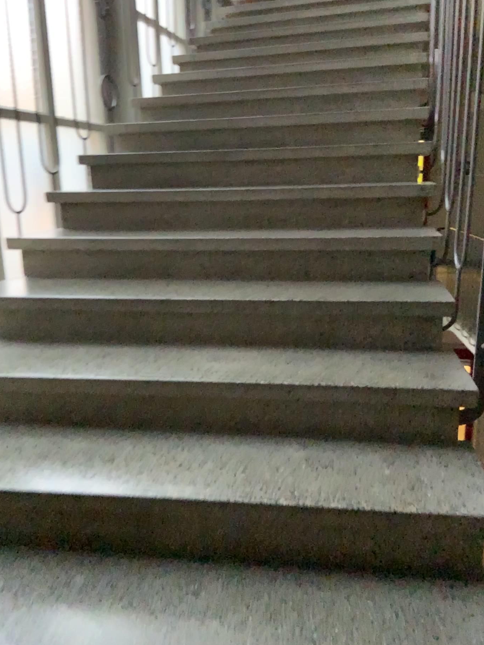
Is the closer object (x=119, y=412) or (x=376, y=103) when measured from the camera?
(x=119, y=412)

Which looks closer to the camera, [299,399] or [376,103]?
[299,399]

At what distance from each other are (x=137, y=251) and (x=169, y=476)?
101 cm

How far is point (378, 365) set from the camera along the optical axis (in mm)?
1567

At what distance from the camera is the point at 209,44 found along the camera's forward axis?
152 inches

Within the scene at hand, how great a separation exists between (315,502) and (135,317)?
3.01 ft

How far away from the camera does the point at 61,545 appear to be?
1.35 metres

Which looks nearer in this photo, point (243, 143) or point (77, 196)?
point (77, 196)

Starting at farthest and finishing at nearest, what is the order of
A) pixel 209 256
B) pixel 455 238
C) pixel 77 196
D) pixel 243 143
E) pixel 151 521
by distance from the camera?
pixel 243 143
pixel 77 196
pixel 209 256
pixel 455 238
pixel 151 521

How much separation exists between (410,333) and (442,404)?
1.02ft

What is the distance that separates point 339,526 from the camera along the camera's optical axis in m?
1.24

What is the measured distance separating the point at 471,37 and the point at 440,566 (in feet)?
4.69

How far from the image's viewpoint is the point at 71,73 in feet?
9.69

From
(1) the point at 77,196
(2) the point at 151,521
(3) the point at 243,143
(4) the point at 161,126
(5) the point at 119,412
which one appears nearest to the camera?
(2) the point at 151,521

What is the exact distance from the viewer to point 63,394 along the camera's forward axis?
1592 mm

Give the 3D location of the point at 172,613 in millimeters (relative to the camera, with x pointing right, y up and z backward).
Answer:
(-138, -577, -1132)

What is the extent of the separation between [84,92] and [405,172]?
67.6 inches

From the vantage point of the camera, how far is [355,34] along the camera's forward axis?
3.57m

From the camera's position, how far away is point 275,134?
109 inches

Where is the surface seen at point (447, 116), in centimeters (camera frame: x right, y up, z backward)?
(66, 67, -181)

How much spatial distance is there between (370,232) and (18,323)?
1259 mm

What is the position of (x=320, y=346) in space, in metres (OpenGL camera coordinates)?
(0.24, -0.07, -1.74)

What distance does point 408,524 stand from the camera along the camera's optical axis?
121cm
